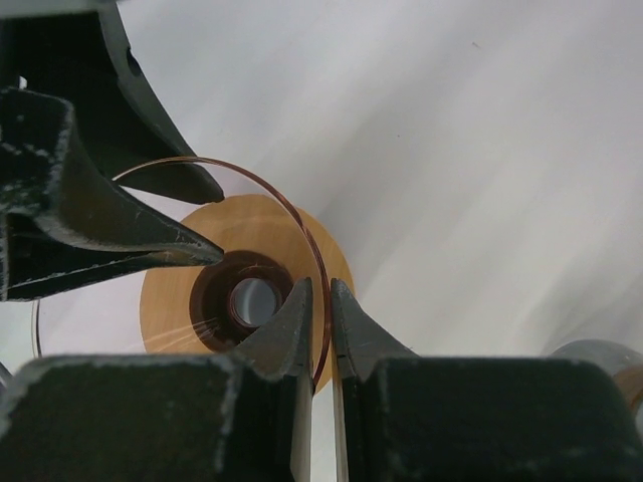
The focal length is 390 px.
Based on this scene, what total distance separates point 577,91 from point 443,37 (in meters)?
0.13

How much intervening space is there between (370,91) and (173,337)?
0.934ft

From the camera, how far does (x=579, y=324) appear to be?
1.001 feet

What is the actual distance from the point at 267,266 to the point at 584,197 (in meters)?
0.28

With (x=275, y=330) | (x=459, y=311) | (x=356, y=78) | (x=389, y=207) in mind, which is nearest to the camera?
(x=275, y=330)

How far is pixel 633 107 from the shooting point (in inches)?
13.01

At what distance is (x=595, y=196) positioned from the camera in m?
0.32

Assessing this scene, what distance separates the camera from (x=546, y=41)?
1.161 feet

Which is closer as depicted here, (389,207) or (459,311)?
(459,311)

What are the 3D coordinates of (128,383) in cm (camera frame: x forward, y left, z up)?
(3.2, 1.6, -1.2)

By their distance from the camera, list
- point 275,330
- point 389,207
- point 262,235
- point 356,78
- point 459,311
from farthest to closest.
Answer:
1. point 356,78
2. point 389,207
3. point 459,311
4. point 262,235
5. point 275,330

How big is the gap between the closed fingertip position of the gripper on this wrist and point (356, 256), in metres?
0.20

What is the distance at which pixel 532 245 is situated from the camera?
32.2 cm

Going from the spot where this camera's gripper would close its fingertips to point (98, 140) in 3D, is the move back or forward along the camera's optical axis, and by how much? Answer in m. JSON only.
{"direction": "back", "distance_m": 0.019}

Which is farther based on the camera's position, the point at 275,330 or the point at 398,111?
the point at 398,111

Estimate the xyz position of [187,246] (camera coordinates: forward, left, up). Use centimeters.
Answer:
(15.0, 5.2, -0.3)

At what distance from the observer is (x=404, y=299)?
33.0cm

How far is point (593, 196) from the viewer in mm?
322

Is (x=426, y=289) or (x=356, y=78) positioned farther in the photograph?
(x=356, y=78)

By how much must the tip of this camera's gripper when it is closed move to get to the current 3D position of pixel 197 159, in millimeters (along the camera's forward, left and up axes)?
(9, 50, 49)

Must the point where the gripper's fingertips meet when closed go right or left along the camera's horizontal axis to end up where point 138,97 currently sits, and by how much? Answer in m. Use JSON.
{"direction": "left", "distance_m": 0.060}

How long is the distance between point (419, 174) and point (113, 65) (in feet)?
0.92

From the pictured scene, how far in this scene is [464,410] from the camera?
3.0 centimetres

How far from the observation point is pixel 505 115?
1.136 ft

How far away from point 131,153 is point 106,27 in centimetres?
4.4

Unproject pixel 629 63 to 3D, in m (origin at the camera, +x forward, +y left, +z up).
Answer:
(0.338, -0.273, 0.153)

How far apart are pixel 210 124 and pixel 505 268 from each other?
308 millimetres
